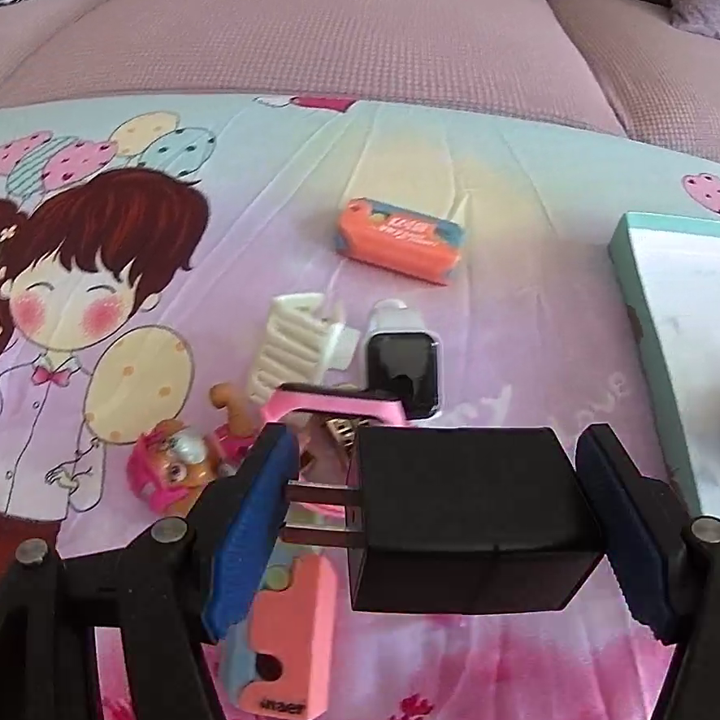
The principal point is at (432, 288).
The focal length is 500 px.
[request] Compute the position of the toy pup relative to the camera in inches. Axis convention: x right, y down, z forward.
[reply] (-4.1, 2.5, 6.6)
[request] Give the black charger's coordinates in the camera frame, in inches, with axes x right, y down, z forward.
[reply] (0.3, 1.7, 3.7)
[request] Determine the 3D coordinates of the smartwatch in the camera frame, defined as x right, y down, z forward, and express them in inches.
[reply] (-0.5, 0.9, 7.9)
